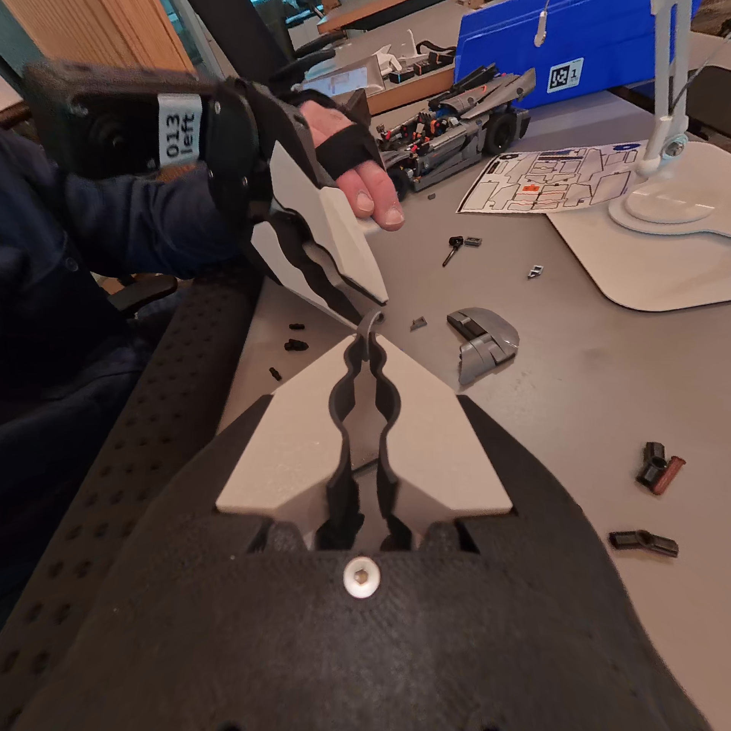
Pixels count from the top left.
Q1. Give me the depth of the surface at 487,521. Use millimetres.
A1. Looks like 62 mm.

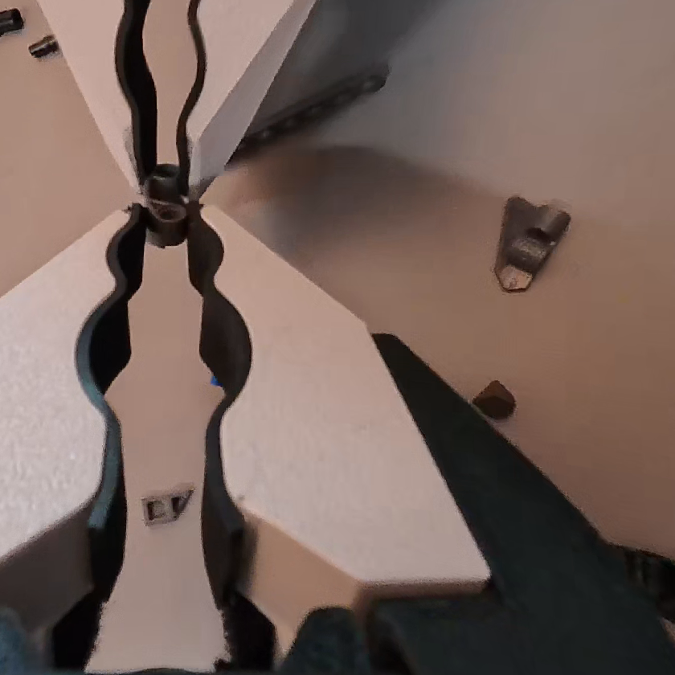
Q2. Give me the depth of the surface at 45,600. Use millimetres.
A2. Looks like 67 mm.

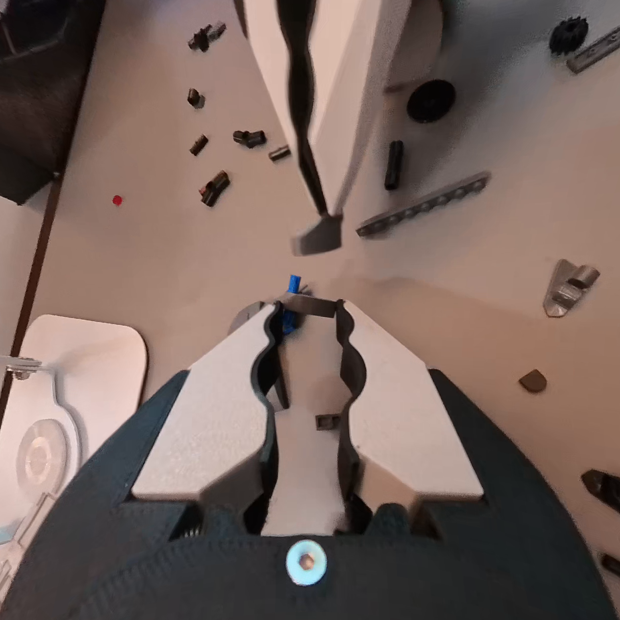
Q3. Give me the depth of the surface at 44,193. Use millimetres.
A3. Looks like 350 mm.

